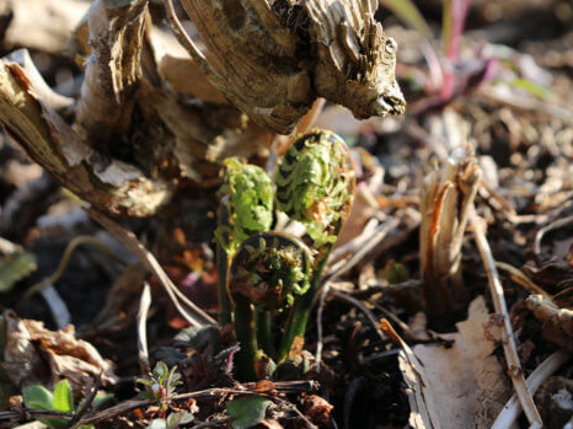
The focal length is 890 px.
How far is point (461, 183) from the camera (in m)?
0.295
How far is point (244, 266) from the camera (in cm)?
25.8
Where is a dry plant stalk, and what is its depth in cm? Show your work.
Pixel: (507, 326)
Edges: (475, 186), (536, 427)
Apparent span = √((536 − 475)² + (427 − 186)²) = 249 px
Actual span ≈ 7.7 cm
Depth = focal length × actual span ÷ apparent span = 890 × 7.7 ÷ 249 = 27.5 cm
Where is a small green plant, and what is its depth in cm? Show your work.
Pixel: (279, 253)
Edges: (245, 379), (311, 133)
Apparent span = √((311 − 245)² + (379 − 133)²) = 255 px
Actual span ≈ 7.8 cm
Depth = focal length × actual span ÷ apparent span = 890 × 7.8 ÷ 255 = 27.2 cm
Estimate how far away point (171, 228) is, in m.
0.335
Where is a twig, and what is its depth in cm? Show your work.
Pixel: (156, 269)
Edges: (90, 208), (205, 325)
Apparent span = √((205 − 90)² + (325 − 208)²) = 164 px
Actual span ≈ 5.7 cm
Depth = focal length × actual span ÷ apparent span = 890 × 5.7 ÷ 164 = 30.9 cm
